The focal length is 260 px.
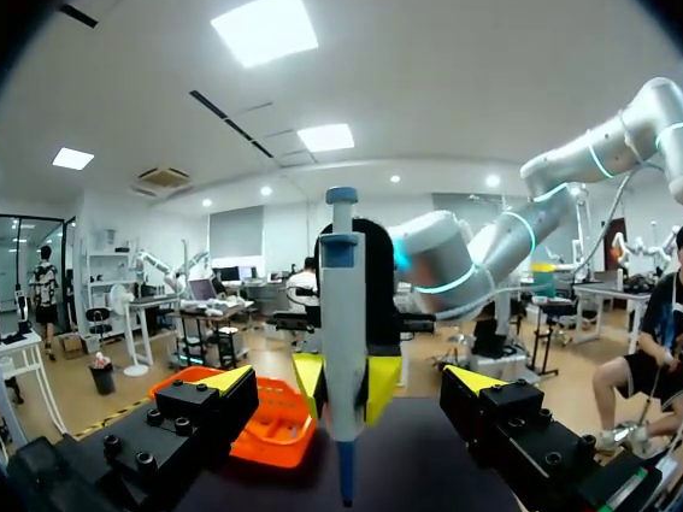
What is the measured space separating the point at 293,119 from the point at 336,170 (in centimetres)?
145.0

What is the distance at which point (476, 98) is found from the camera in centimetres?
191.8

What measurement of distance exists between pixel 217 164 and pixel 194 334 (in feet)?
7.895

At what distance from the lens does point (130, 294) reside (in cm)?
204.8

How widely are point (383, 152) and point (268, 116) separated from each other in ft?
5.706

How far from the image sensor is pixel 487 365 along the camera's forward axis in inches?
60.74

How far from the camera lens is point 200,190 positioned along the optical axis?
389.1 centimetres

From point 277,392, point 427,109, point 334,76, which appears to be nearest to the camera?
point 277,392

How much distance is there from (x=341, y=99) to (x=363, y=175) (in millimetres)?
1965

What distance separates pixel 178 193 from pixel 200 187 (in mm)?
507

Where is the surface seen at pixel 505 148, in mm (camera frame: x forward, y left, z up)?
(2886, -2311, 1592)

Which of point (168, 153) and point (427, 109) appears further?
point (168, 153)

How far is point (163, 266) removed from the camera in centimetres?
221.3

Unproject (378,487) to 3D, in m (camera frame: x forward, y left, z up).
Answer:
(0.229, -0.047, -0.300)

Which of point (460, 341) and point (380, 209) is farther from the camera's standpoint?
point (380, 209)

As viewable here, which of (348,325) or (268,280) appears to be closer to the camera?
(348,325)

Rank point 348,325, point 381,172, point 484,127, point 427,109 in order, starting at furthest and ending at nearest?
point 381,172
point 484,127
point 427,109
point 348,325

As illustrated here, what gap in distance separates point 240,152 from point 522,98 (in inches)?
134.49

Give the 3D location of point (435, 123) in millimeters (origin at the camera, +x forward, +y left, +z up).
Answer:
(2545, -1068, 1559)

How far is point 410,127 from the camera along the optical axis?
105.29 inches

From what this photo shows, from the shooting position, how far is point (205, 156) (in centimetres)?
294.8

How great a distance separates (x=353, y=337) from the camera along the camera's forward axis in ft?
0.411

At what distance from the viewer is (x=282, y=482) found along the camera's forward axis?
23.9cm
